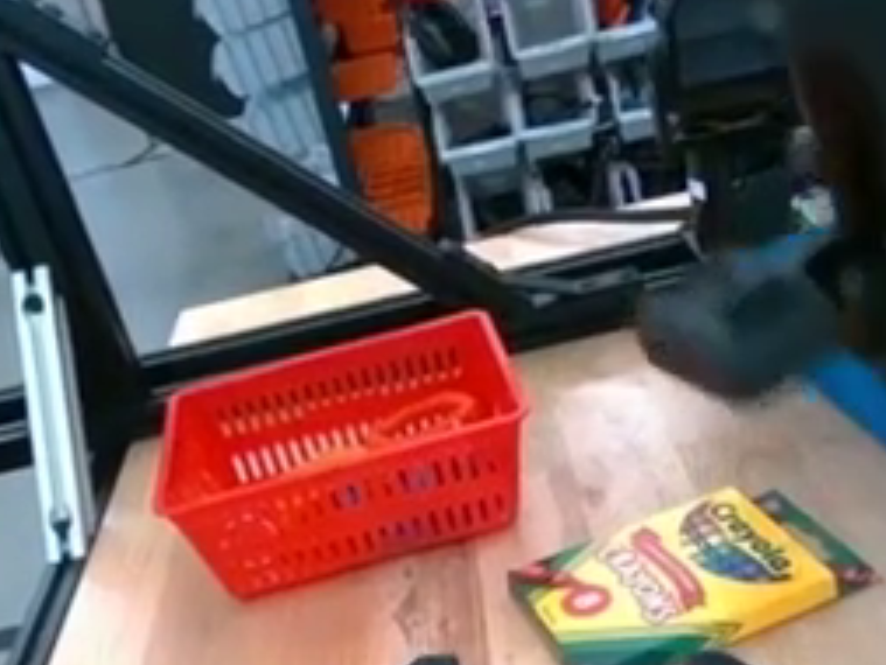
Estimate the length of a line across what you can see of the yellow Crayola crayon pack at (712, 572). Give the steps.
Physical size ≈ 11.5 cm
Opposite edges: (548, 636), (826, 528)
Size in pixels = √((826 − 548)² + (636 − 528)²) = 298 px
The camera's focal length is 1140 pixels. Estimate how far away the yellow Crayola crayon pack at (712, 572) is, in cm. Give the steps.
Distance from the camera = focal length × physical size ÷ size in pixels = 1140 × 11.5 ÷ 298 = 44.0 cm
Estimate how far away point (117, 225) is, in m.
3.825
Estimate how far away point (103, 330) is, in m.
0.600
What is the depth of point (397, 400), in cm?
54.2
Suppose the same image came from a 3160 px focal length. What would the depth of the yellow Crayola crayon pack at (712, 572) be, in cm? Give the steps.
Distance from the camera = focal length × physical size ÷ size in pixels = 3160 × 11.5 ÷ 298 = 121.9 cm
